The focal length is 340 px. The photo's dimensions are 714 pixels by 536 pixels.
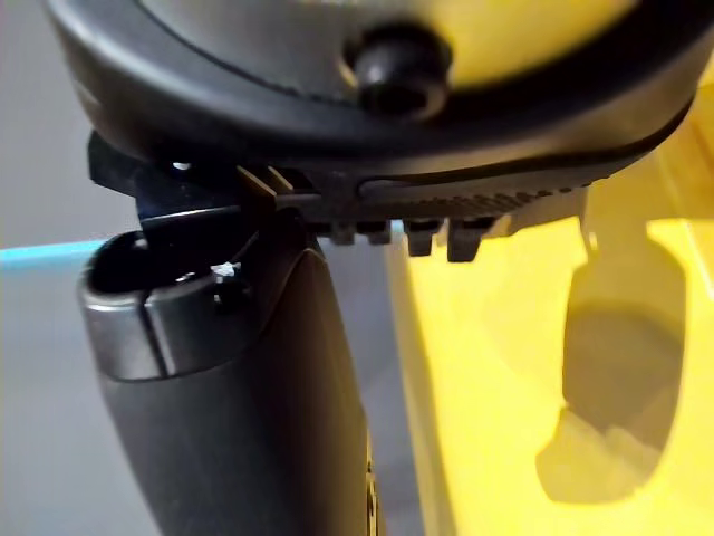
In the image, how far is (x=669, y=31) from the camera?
4.1 cm

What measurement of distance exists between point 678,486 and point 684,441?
0.55 inches

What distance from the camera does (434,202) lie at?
0.222 ft

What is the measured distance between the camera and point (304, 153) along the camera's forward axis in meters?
0.051

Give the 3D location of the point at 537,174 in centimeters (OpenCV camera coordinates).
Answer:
(3.1, -1.7, 6.0)

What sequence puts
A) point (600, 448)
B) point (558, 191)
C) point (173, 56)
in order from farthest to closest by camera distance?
point (600, 448), point (558, 191), point (173, 56)

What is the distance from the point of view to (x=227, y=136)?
4.8cm

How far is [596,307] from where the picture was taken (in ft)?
0.429

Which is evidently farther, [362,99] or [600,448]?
[600,448]

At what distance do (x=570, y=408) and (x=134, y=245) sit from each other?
0.378ft

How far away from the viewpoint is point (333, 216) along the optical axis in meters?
0.068

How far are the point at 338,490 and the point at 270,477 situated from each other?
0.020 m

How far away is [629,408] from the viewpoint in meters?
0.120

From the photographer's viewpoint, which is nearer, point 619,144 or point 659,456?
point 619,144

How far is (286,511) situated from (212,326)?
3.2 cm

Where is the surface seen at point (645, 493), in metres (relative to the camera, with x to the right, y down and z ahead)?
(0.094, 0.074, 0.111)

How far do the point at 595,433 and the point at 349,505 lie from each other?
71 millimetres

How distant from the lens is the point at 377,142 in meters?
0.050

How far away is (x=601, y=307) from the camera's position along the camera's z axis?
0.130 metres

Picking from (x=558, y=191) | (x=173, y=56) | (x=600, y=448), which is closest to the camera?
(x=173, y=56)

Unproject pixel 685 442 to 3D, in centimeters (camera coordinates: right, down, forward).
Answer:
(10.5, 5.6, 10.8)

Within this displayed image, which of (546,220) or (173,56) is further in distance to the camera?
(546,220)
